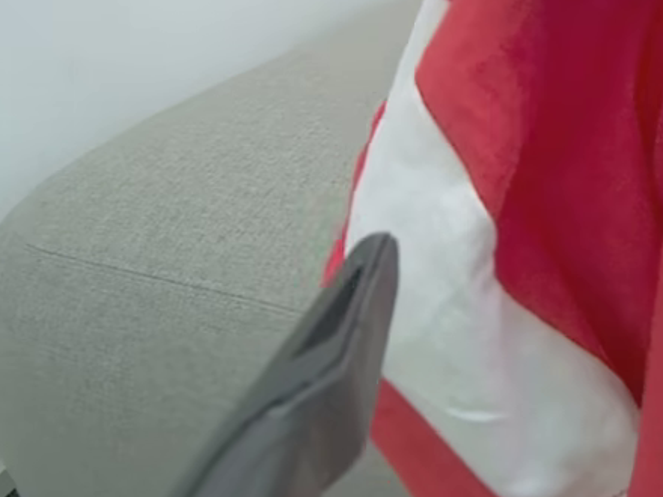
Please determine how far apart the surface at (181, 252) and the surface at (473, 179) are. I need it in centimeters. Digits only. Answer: 30.8
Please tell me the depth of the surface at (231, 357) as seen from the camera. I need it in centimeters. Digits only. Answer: 41.3
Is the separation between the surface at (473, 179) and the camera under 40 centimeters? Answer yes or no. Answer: Yes.
